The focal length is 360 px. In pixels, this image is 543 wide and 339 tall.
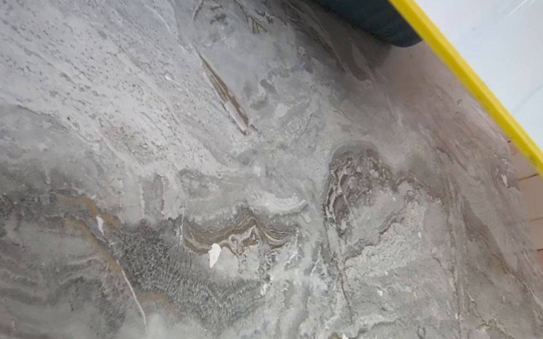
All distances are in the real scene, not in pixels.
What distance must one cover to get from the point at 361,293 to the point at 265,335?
99 millimetres

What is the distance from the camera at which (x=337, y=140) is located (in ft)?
0.970

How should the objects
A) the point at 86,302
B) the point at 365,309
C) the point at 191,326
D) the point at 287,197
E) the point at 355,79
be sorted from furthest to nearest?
the point at 355,79
the point at 365,309
the point at 287,197
the point at 191,326
the point at 86,302

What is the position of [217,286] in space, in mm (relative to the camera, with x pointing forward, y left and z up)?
(177, 28, -57)

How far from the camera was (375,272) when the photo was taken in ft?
0.920

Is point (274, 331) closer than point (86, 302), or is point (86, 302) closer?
point (86, 302)

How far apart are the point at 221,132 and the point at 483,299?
35.8 cm

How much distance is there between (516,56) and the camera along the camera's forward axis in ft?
0.760

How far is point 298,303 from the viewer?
21.4 centimetres

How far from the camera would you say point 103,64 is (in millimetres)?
171

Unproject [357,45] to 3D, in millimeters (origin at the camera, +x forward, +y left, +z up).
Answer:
(364, -75, 102)

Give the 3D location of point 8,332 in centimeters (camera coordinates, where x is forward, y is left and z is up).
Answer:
(10.9, 9.4, -5.4)

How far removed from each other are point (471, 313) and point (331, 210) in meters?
0.224

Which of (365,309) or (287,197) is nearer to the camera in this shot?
(287,197)

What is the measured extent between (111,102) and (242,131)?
0.269ft

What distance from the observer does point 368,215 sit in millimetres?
296

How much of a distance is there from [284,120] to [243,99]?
3.6cm

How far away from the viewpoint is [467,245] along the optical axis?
16.41 inches

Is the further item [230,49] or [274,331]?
[230,49]

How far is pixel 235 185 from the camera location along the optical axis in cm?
20.7

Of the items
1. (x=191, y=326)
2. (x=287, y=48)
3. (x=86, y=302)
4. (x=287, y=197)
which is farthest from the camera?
(x=287, y=48)

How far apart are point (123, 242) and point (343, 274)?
16.0 centimetres

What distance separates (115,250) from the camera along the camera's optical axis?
146mm
